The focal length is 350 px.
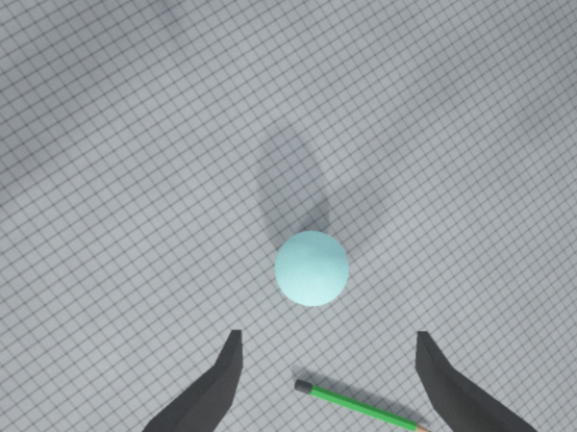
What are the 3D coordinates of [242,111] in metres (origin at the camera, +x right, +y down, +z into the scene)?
(-0.038, -0.086, 0.283)

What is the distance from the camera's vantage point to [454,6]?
303 mm

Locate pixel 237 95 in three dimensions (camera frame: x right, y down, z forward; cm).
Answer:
(-4.1, -9.9, 28.2)

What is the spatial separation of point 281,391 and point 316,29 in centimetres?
30.8

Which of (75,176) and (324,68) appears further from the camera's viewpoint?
(324,68)

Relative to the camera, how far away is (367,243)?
30.3 centimetres

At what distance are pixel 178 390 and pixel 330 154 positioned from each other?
23.0cm

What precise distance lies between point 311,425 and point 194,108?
0.932 feet

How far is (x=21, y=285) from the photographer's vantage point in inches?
10.58

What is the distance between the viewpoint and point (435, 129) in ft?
1.005

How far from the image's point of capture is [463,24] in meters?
0.305

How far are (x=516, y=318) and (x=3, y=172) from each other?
0.451 metres

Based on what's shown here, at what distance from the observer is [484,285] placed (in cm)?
32.1

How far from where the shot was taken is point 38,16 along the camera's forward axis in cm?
26.0

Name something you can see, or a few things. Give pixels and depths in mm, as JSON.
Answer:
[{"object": "ball", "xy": [311, 268], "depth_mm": 240}, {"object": "pencil", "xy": [358, 406], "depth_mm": 301}]

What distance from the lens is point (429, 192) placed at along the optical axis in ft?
1.013
